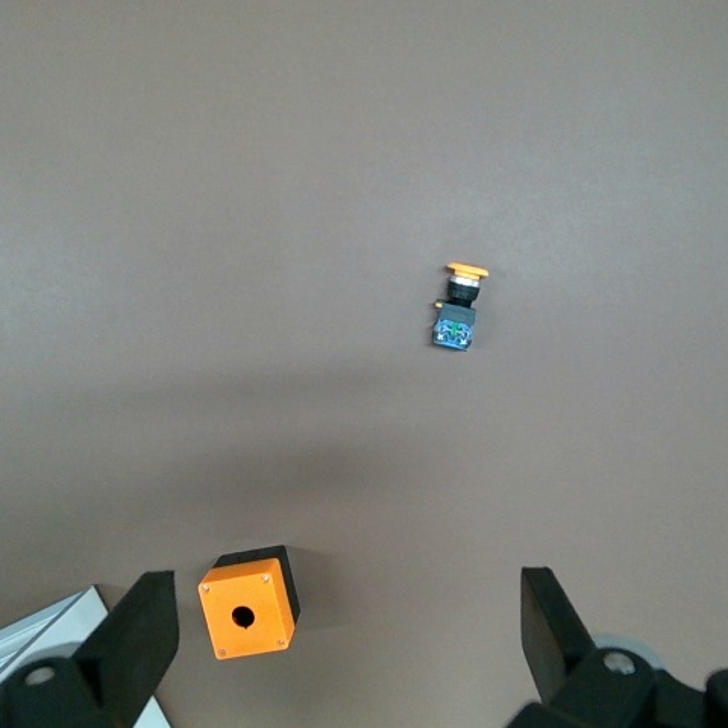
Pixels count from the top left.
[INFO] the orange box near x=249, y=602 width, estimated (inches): 3
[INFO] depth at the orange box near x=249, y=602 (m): 0.55
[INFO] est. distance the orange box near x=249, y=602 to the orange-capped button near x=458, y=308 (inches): 13
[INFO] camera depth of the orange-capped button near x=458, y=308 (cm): 53
